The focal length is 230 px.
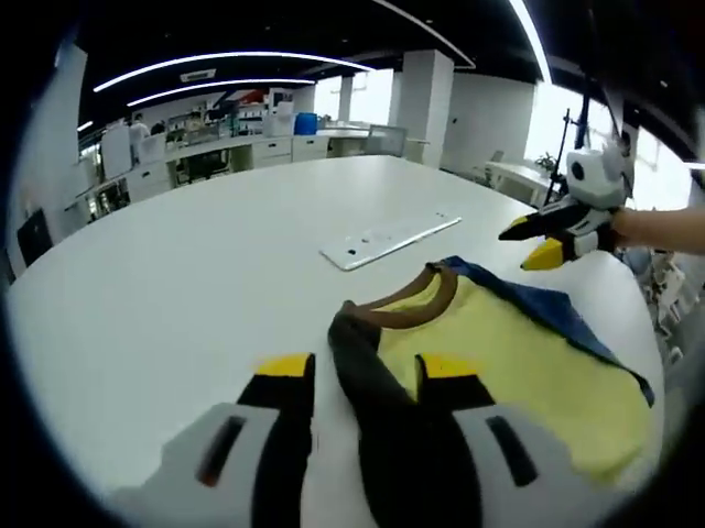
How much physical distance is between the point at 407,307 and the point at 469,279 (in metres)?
0.099

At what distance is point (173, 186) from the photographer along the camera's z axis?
1541mm

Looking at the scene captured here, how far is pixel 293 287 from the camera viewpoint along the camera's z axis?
23.9cm

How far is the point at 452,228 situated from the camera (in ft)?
1.332

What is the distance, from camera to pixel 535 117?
3.047 m

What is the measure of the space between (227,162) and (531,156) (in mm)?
5337

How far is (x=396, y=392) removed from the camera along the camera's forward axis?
125mm

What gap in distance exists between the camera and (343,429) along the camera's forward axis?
4.88 inches

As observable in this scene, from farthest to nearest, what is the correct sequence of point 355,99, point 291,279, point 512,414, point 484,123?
point 355,99 > point 484,123 > point 291,279 > point 512,414

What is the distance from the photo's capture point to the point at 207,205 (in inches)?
16.48

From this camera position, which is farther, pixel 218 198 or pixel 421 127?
pixel 421 127

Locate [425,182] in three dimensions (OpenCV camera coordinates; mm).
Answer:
(195, -236, 678)

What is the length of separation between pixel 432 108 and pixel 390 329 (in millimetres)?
4573

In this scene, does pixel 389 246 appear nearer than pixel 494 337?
No

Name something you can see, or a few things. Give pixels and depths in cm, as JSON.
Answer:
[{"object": "white table", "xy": [165, 286], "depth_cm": 20.7}, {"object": "flat pale template", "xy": [386, 238], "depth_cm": 34.7}]

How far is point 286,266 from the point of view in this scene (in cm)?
26.8

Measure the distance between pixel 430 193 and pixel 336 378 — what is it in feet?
1.757

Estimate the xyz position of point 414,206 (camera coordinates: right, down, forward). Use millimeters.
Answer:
(109, -109, 476)
